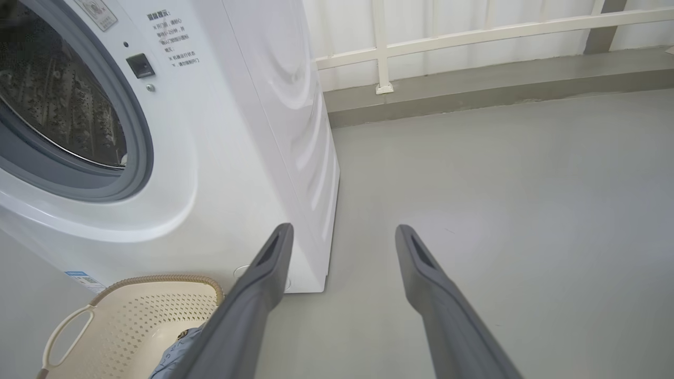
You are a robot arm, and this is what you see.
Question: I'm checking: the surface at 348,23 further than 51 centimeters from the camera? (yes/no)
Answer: yes

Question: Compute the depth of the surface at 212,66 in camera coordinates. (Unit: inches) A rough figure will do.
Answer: 10 inches

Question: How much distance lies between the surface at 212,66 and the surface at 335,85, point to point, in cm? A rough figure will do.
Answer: 110 centimeters

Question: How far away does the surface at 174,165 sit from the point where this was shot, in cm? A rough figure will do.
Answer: 35 centimeters

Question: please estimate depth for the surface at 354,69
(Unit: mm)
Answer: 1186 millimeters

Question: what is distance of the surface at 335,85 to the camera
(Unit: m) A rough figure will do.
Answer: 1.24 meters

